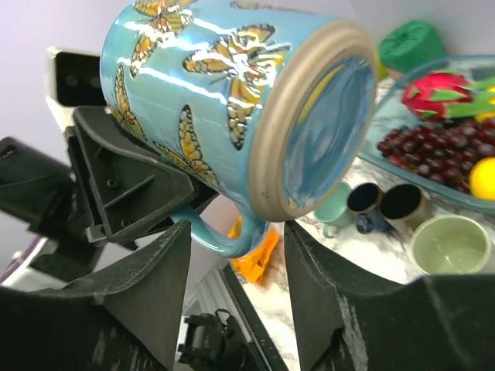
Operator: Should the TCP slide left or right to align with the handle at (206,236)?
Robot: Left.
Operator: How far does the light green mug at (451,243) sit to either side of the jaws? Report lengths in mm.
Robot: Right 286mm.
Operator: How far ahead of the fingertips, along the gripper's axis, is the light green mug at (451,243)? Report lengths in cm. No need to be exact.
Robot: 12cm.
